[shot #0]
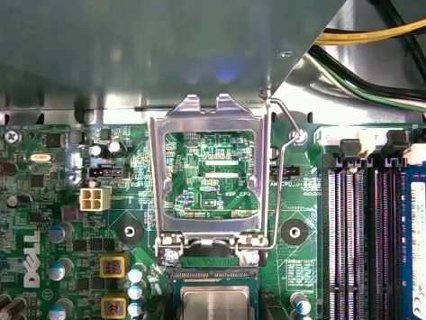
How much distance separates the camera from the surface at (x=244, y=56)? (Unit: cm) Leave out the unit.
10.2
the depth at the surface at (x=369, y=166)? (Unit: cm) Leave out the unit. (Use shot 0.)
15.2
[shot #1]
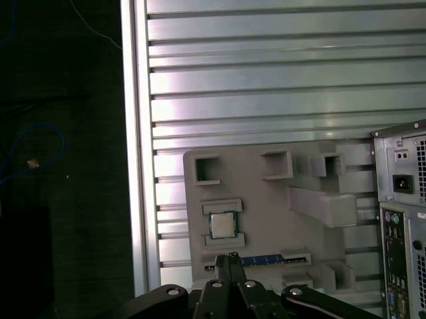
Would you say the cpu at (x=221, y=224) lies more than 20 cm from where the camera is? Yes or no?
Yes.
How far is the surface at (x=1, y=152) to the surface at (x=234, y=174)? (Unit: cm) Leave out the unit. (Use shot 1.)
132.7
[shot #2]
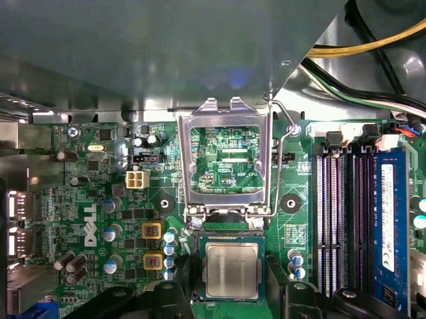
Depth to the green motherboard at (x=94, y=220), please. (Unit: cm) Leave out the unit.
16.2
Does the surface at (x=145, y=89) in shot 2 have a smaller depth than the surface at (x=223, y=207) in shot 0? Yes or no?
Yes.
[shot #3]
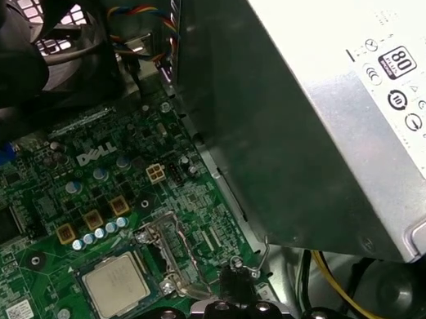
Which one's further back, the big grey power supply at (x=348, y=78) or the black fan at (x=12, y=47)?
black fan
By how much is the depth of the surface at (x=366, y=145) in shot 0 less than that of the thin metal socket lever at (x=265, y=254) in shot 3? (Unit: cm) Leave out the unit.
6.8
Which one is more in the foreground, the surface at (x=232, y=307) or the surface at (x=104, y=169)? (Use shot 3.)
surface at (x=232, y=307)
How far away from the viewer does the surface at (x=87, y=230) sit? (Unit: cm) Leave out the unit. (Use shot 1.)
122.5
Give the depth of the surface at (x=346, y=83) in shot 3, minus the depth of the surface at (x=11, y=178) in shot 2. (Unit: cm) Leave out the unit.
-3.5
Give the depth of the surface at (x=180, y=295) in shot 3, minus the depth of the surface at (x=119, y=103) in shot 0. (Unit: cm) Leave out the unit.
5.0
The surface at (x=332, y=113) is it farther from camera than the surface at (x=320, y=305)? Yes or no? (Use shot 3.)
No.
